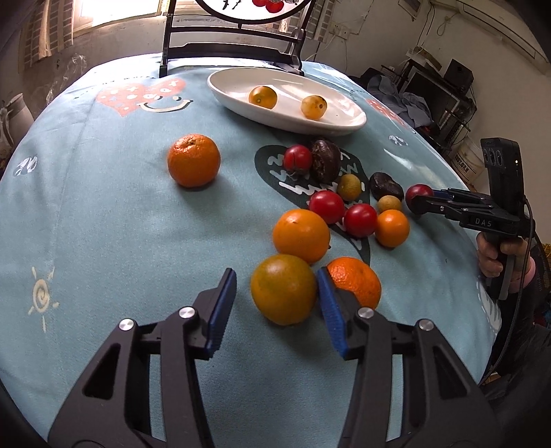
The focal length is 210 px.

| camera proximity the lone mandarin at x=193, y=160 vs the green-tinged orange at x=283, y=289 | The green-tinged orange |
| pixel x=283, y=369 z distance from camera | 10.2 cm |
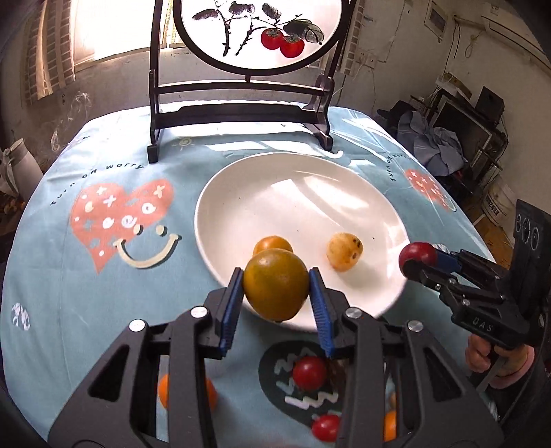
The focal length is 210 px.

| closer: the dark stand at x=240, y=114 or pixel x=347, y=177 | Pixel x=347, y=177 |
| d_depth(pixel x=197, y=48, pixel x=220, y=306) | 17.6 cm |
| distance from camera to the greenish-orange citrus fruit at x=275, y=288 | 10.5 cm |
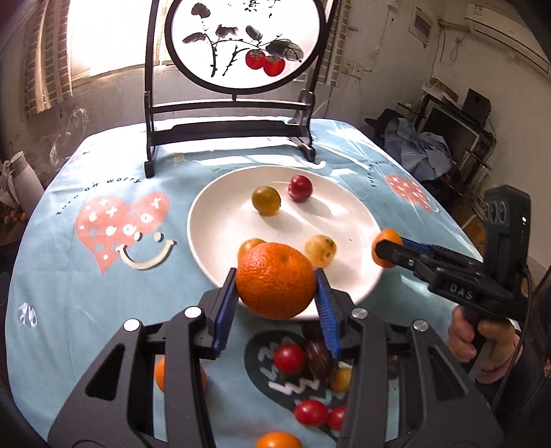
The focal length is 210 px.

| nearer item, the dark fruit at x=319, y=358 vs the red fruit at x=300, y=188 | The dark fruit |
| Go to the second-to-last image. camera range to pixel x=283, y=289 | 10.5 cm |
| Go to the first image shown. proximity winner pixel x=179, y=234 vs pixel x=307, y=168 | Pixel x=179, y=234 |
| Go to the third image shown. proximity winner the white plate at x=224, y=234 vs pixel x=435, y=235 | The white plate at x=224, y=234 |
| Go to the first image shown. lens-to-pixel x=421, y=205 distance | 20.2 cm |
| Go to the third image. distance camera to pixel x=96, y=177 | 28.7 cm |
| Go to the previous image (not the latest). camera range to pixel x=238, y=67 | 30.3 cm |
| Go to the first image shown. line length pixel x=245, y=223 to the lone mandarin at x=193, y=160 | 6.2 cm |
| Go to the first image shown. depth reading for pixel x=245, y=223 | 16.0 cm |
